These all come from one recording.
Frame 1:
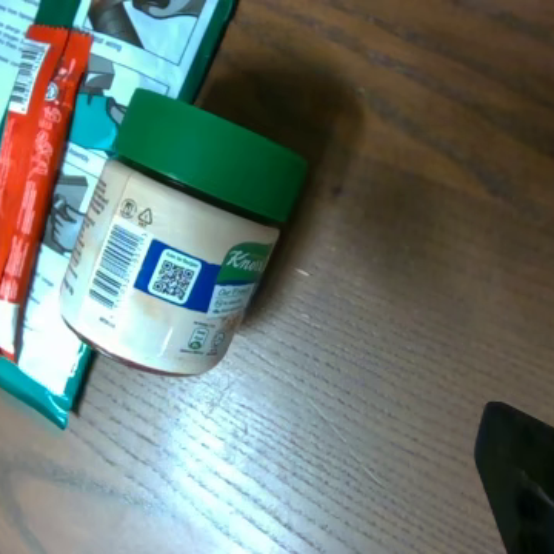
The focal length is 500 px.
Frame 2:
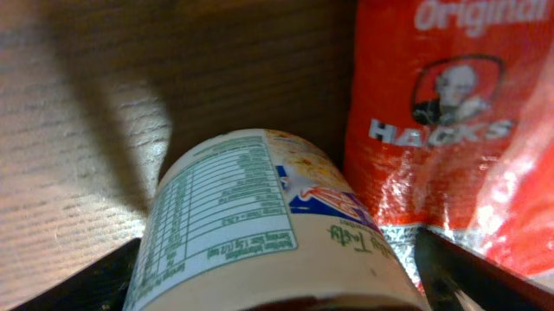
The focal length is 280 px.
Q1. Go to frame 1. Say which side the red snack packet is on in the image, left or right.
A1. left

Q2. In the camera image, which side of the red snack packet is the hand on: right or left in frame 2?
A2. left

